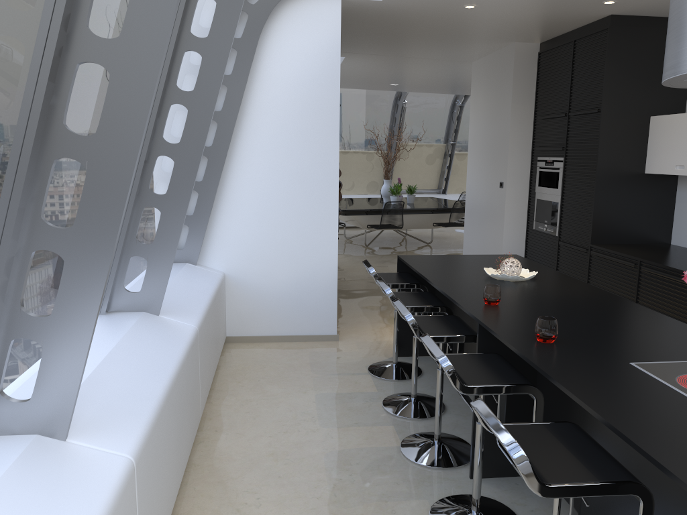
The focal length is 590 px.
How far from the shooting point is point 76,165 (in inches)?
88.9

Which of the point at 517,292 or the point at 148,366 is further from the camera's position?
the point at 517,292

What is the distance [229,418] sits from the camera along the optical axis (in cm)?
376

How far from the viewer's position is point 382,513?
2783mm

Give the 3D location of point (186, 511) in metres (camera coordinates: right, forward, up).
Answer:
(-0.73, 2.77, -1.19)

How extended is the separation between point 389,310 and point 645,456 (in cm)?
477

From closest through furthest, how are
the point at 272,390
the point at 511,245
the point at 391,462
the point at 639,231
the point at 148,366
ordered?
1. the point at 148,366
2. the point at 391,462
3. the point at 272,390
4. the point at 639,231
5. the point at 511,245

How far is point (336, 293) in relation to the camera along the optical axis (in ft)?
17.3

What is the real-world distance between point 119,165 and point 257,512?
1772mm

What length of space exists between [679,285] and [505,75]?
11.3 ft

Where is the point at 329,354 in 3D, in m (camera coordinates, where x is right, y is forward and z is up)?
(-0.12, 4.98, -0.81)

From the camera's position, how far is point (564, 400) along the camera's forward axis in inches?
108

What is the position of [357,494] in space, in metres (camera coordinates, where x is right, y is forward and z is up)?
(0.07, 2.93, -1.17)

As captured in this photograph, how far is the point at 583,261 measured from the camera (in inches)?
225

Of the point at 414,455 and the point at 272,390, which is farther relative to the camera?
the point at 272,390

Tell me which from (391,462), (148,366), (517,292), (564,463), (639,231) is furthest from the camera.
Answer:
(639,231)

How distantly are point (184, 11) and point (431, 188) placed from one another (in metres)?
11.6

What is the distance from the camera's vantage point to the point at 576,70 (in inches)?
229

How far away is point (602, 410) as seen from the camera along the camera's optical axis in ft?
6.26

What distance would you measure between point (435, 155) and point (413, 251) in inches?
177

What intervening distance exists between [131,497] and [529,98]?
19.9ft

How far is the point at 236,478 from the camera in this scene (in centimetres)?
306

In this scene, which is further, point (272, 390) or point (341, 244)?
point (341, 244)
